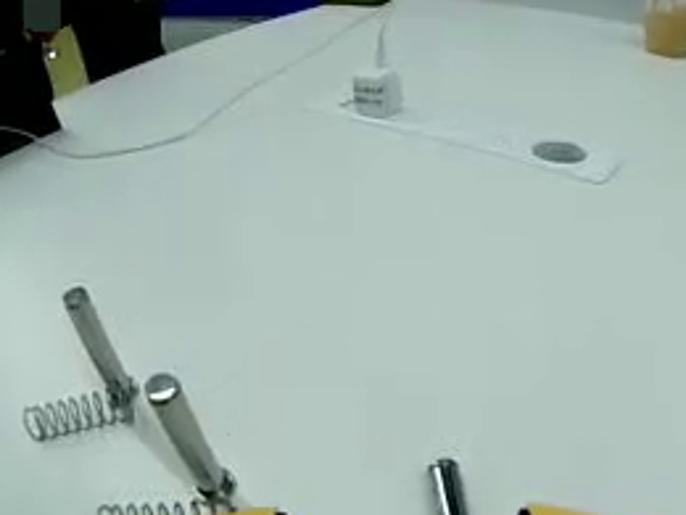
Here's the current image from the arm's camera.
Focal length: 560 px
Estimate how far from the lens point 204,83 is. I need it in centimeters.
65.5 centimeters.
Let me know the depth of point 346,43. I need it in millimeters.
744 millimeters.
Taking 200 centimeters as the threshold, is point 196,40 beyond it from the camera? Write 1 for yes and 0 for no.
1
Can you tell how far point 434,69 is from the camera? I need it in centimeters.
59.3 centimeters.
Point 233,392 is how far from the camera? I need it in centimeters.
23.4 centimeters.
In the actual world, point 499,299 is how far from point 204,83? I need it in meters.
0.523 meters.
